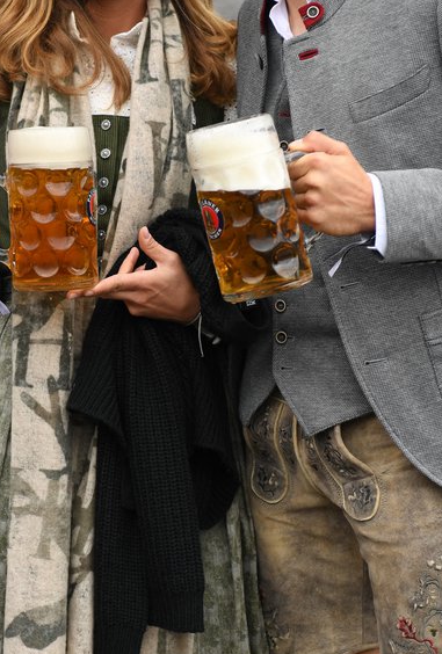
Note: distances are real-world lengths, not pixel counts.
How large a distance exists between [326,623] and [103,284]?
0.72 m

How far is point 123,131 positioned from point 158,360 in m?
0.40

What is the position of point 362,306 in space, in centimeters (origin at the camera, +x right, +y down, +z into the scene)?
(22, -3, 220)

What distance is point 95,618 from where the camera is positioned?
233 centimetres

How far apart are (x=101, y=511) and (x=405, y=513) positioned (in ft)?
1.62

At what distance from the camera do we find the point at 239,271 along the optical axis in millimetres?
2087

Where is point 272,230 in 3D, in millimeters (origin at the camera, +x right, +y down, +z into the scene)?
(73, -138, 2027)

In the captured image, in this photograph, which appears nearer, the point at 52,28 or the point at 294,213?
the point at 294,213

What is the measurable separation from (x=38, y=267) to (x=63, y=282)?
0.04m

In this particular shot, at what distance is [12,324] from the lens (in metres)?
2.39

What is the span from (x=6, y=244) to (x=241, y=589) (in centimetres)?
71

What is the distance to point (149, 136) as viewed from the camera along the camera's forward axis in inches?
93.1

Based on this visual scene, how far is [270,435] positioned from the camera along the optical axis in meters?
2.38

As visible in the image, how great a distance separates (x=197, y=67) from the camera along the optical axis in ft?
8.16

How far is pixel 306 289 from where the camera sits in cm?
230

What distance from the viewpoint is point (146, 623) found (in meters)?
2.32

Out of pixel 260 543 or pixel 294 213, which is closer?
pixel 294 213

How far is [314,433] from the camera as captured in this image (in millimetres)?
2252

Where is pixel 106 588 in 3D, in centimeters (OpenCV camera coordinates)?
(-19, 42, 231)

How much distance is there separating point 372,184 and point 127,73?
0.57 m
